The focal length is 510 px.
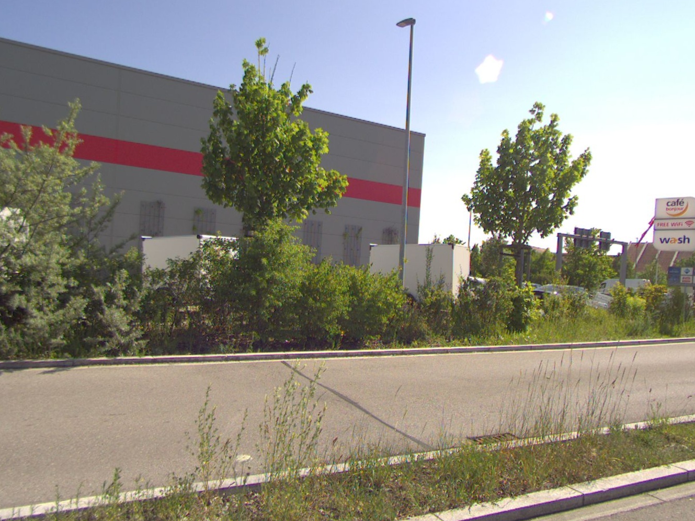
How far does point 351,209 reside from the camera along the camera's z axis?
91.5 feet

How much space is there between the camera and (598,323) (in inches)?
511

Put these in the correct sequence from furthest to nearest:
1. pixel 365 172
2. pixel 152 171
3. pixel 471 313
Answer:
1. pixel 365 172
2. pixel 152 171
3. pixel 471 313

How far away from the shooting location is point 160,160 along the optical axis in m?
22.6

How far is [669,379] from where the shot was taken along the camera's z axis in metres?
7.65

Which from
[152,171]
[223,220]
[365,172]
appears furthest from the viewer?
[365,172]

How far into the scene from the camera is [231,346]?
8.31 m

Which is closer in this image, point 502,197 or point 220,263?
point 220,263

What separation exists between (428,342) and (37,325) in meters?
6.36

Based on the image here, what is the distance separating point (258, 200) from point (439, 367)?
14.8 feet

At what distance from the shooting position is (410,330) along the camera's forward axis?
10.3 metres

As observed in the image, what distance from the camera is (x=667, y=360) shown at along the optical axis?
9209mm

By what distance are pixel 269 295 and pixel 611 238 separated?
6404 centimetres

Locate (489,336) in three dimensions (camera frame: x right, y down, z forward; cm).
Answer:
(275, 144, 1025)

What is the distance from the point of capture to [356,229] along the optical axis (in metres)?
28.0

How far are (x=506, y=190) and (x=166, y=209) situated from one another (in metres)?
15.2

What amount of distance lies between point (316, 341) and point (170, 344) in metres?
2.64

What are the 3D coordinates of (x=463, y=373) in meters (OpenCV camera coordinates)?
(1.62, 1.53, 7.36)

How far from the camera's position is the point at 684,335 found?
12413 mm

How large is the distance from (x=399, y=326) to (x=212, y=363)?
20.0 feet

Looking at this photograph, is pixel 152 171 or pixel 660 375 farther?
pixel 152 171

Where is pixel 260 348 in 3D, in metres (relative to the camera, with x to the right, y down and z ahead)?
(-1.45, 1.41, 8.41)
